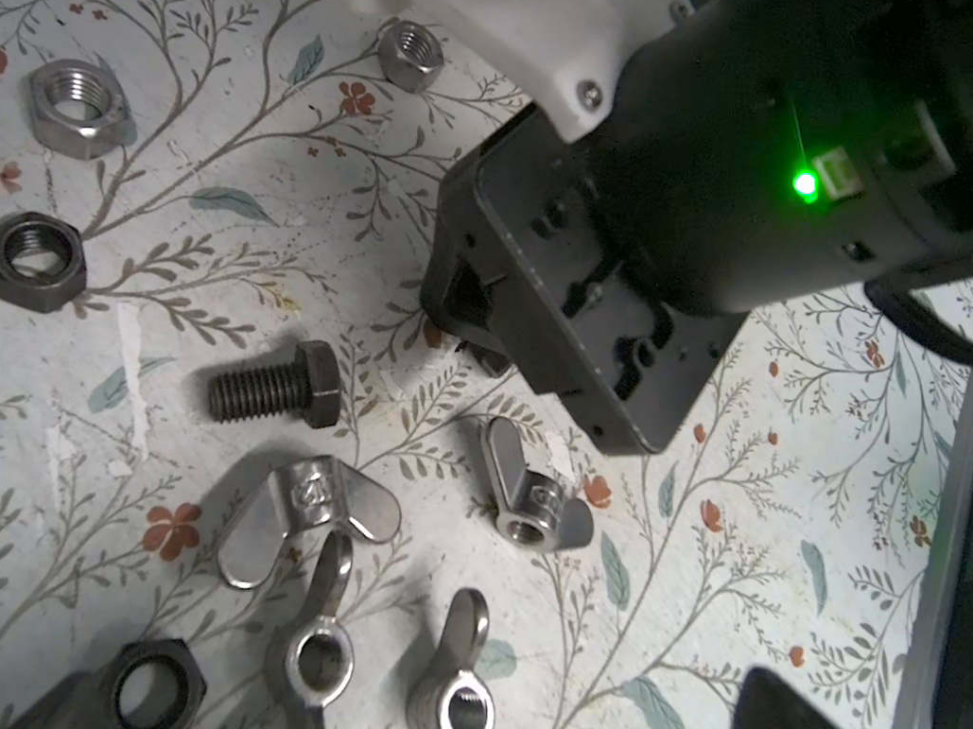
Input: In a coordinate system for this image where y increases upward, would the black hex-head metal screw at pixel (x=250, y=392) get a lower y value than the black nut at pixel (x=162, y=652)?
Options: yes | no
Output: no
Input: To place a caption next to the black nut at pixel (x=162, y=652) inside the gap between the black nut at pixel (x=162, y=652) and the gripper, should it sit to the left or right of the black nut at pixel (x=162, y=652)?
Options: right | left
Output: right
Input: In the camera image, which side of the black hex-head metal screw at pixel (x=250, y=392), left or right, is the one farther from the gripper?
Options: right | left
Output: left
